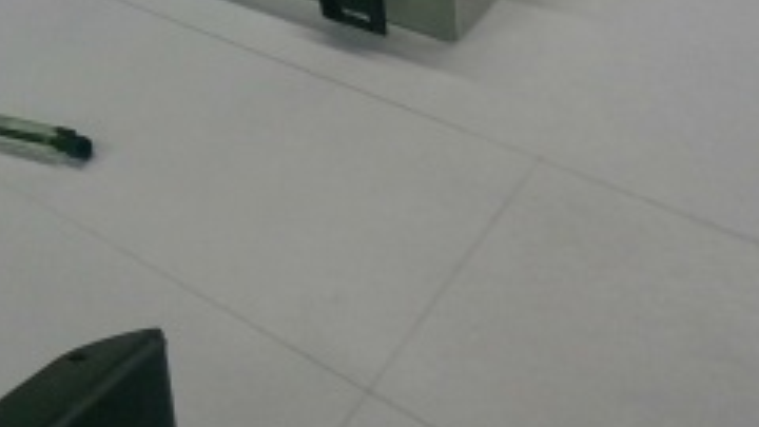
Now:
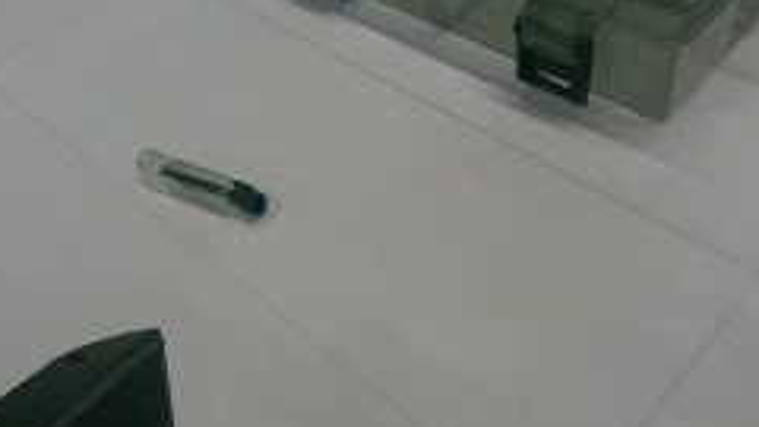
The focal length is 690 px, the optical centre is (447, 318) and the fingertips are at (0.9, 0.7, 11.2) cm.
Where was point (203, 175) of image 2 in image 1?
[26, 127]
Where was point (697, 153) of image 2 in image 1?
[485, 66]
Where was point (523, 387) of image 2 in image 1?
[334, 275]
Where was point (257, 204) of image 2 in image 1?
[82, 148]
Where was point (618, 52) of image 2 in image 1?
out of view
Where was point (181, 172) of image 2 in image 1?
[4, 127]
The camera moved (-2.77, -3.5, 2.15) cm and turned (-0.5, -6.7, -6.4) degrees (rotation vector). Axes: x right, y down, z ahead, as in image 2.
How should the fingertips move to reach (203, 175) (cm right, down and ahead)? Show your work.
Same point in image 1: (26, 127)
Lens distortion: small
Without the rotation = (26, 127) rotated by (0.5, 6.7, 6.4) degrees = (151, 93)
Disparity in y = 93 - 175 = -82 px
Pixels from centre = 93 - 318 = -225 px
Depth = (focal length · move down - pixels from centre · move ahead) / disparity = (690 · (-3.5) - (-225) · 2.15) / (-82) = (-2415 - (-483.75)) / (-82) = -1931.25 / (-82) = 23.6 cm
Right of the camera = (x - centre x) · depth / focal length = (203 - 447) · 23.6 / 690 = -8.3 cm
Down from the camera = (y - centre y) · depth / focal length = (175 - 318) · 23.6 / 690 = -4.9 cm
Offset = (right, down, depth) - fingertips = (-8.3, -4.9, 23.6) - (0.9, 0.7, 11.2) = (-9.2, -5.6, 12.4) cm
Is that point where the fingertips would close? no
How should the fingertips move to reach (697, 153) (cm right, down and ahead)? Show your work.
Same point in image 1: (485, 66)
Lens distortion: small
Without the rotation = (485, 66) rotated by (0.5, 6.7, 6.4) degrees = (596, 66)
Disparity in x = 596 - 697 = -101 px
Pixels from centre = 596 - 447 = 149 px
Depth = (focal length · move right - pixels from centre · move ahead) / disparity = (690 · (-2.77) - 149 · 2.15) / (-101) = (-1911.3 - 320.35) / (-101) = -2231.65 / (-101) = 22.1 cm
Right of the camera = (x - centre x) · depth / focal length = (697 - 447) · 22.1 / 690 = 8.0 cm
Down from the camera = (y - centre y) · depth / focal length = (153 - 318) · 22.1 / 690 = -5.3 cm
Offset = (right, down, depth) - fingertips = (8.0, -5.3, 22.1) - (0.9, 0.7, 11.2) = (7.1, -6.0, 10.9) cm
Is that point where the fingertips would close? no
